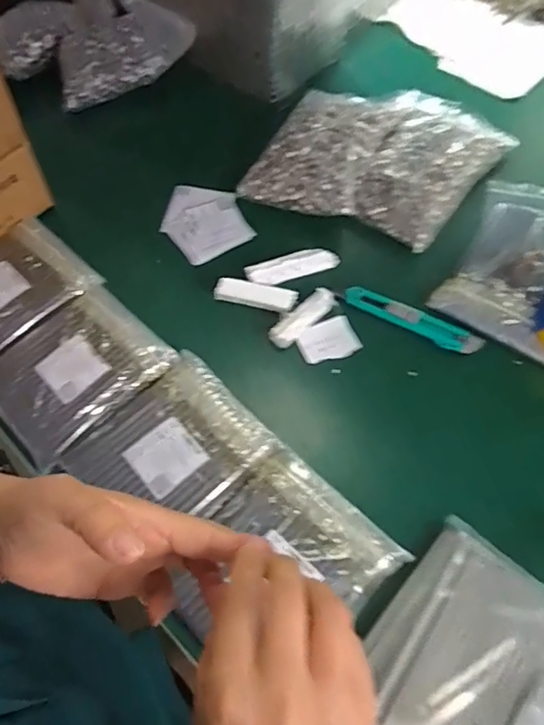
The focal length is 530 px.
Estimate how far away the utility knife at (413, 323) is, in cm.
58.7
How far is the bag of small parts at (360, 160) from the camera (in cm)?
67.1
